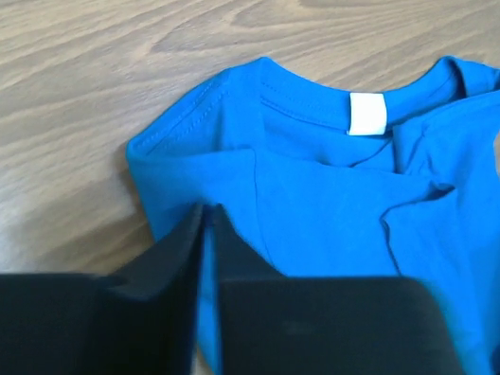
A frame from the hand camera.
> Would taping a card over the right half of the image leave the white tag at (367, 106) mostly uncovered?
No.
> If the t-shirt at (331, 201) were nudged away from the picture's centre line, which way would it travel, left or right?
Right.
